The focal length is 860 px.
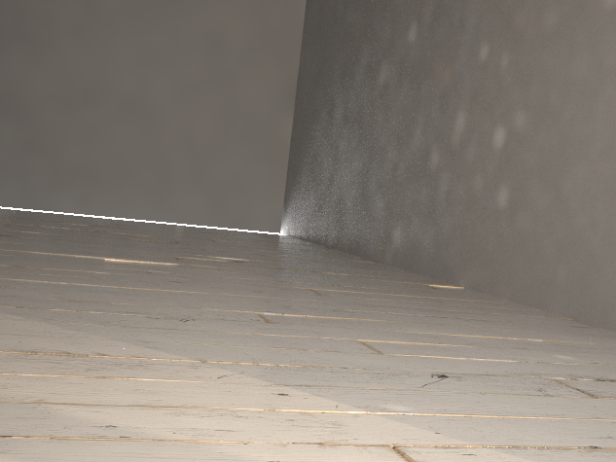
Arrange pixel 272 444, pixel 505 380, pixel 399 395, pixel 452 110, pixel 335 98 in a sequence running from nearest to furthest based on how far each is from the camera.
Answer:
pixel 272 444, pixel 399 395, pixel 505 380, pixel 452 110, pixel 335 98

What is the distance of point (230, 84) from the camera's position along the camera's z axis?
6342 mm

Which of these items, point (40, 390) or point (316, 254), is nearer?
point (40, 390)

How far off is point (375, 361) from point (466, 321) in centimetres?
84

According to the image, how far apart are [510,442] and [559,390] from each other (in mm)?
460

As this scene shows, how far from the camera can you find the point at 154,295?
2.38m

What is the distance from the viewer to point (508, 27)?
137 inches

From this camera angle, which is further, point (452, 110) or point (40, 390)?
point (452, 110)

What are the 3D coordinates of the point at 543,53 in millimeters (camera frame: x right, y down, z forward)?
(891, -673, 3206)

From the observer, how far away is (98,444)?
104cm

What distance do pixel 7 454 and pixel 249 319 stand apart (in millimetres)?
1181

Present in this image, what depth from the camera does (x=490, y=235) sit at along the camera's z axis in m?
3.48

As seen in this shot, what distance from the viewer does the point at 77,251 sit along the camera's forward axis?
3368 mm

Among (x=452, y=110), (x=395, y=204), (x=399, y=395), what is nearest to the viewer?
(x=399, y=395)

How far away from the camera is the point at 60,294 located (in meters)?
2.20

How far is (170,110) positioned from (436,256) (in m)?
2.96

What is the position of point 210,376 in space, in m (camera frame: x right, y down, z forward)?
(-0.16, 0.24, 1.46)

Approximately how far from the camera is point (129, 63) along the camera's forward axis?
6.12 m

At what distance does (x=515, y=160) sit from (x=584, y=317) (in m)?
0.75

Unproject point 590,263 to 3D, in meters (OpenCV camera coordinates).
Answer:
(0.93, 0.10, 2.84)

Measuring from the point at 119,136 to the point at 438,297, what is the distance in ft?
11.9

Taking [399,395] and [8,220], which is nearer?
[399,395]

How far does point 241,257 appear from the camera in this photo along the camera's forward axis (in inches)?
156
